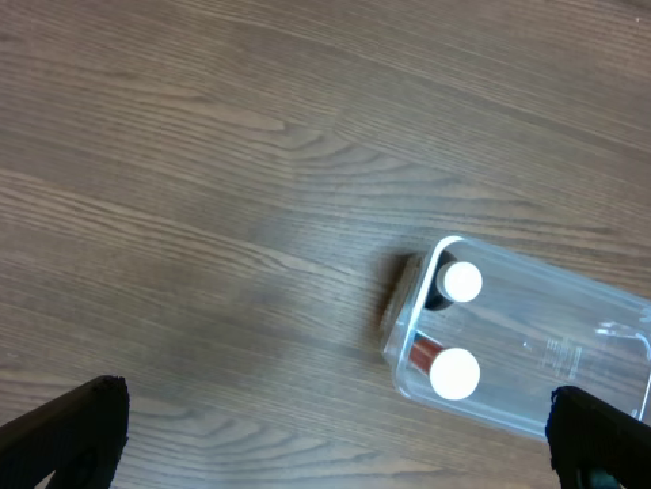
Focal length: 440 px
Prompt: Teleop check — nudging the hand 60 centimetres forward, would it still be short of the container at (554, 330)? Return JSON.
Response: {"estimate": false}

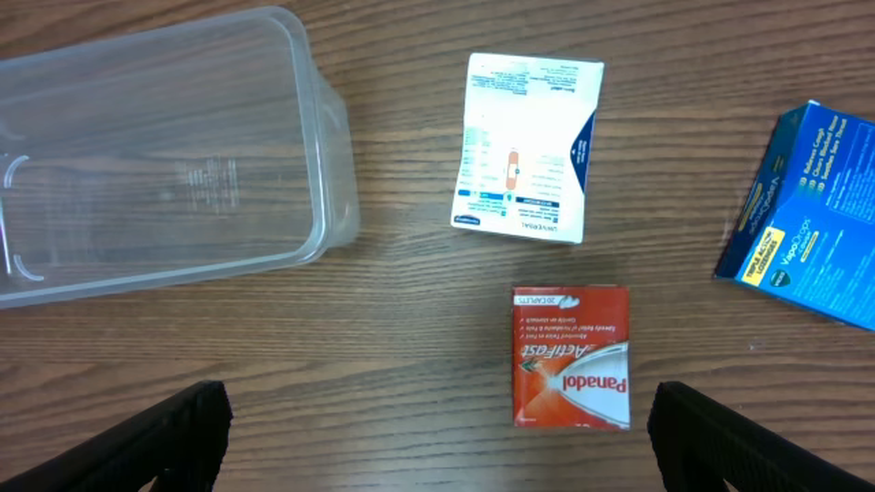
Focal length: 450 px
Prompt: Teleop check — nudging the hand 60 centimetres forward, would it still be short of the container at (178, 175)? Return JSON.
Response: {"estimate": false}

